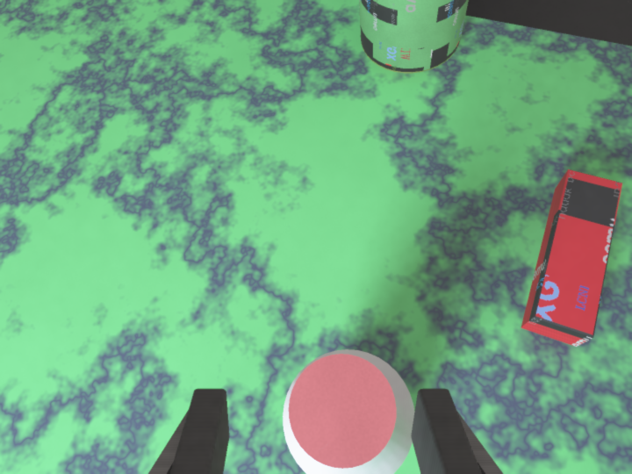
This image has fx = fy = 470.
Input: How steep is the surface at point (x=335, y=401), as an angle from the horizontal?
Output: 0 deg
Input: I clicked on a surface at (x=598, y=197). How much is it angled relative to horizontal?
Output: 0 deg
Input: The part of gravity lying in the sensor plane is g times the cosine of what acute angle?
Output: 65 deg
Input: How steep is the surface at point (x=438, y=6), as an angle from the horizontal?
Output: 90 deg
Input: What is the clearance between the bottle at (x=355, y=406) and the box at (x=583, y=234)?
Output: 7.2cm
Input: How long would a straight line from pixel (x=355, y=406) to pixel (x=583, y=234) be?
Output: 16.1cm
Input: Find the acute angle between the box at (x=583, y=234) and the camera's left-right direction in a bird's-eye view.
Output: 68 deg
